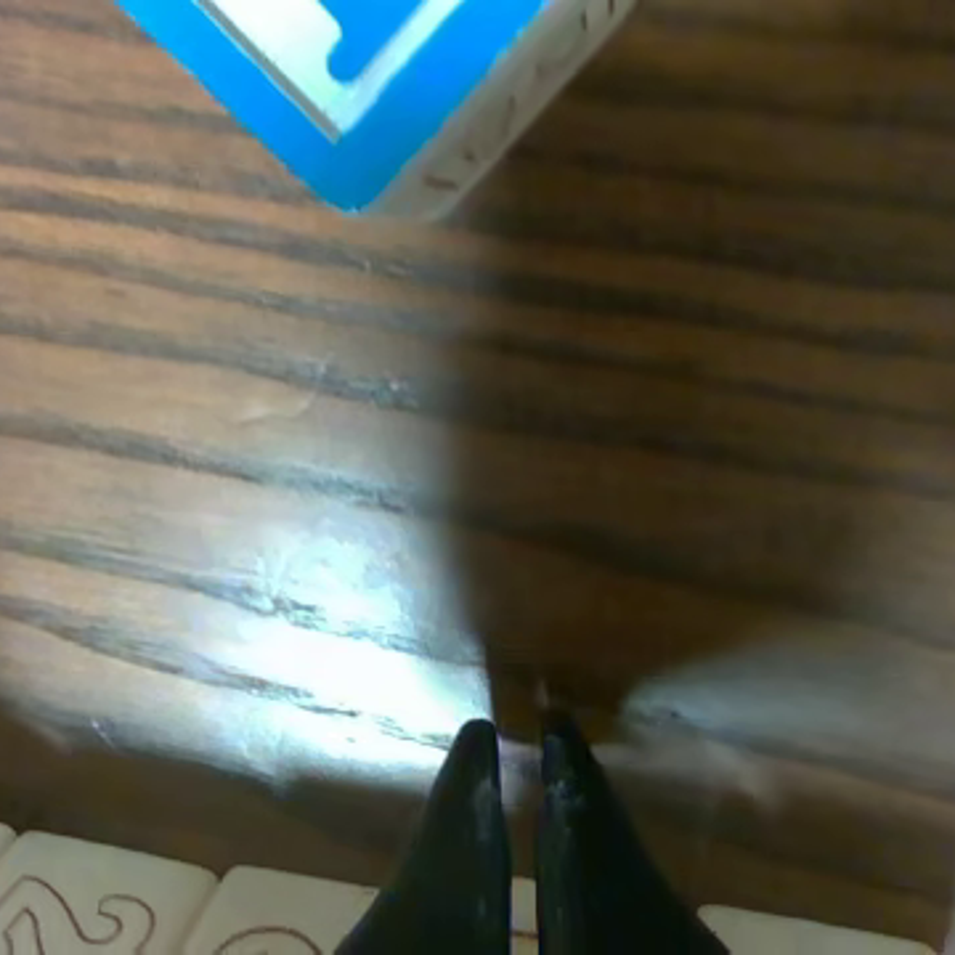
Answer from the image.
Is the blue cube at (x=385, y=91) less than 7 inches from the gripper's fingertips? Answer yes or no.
Yes
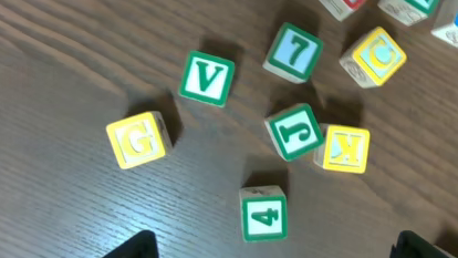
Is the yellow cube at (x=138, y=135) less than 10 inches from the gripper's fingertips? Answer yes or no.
Yes
